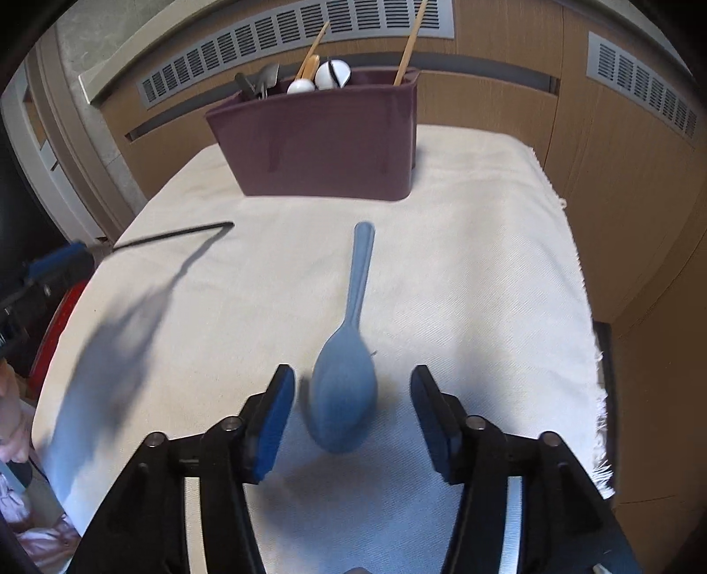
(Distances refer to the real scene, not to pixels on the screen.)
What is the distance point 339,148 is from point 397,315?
0.135m

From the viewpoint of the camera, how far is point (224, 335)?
0.548 feet

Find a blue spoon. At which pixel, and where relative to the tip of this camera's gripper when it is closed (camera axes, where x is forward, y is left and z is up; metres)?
(345, 389), offset (-0.006, 0.004, -0.006)

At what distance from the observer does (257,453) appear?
66mm

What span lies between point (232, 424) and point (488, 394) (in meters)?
0.119

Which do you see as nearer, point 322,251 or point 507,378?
point 507,378

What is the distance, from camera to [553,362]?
0.120 m

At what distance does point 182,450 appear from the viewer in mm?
63

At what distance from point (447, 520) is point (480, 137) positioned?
39.3cm

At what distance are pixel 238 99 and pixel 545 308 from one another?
32.8cm

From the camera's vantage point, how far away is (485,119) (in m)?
0.285

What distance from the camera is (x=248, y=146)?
0.662ft

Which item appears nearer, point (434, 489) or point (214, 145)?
point (434, 489)

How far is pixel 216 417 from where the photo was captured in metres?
0.135

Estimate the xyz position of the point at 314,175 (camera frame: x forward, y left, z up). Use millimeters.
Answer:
(218, 32, 109)

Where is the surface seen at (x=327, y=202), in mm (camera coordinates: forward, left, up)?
(233, 22, 87)

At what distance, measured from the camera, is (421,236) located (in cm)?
19.2

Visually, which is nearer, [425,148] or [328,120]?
[328,120]

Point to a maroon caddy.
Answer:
(327, 146)
